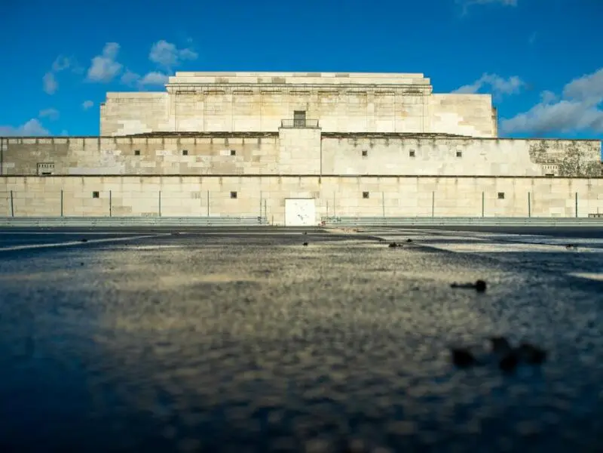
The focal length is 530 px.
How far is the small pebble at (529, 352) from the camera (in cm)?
163.6
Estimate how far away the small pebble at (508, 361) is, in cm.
154.7
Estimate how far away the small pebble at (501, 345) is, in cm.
174.7
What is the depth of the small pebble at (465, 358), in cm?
160.1
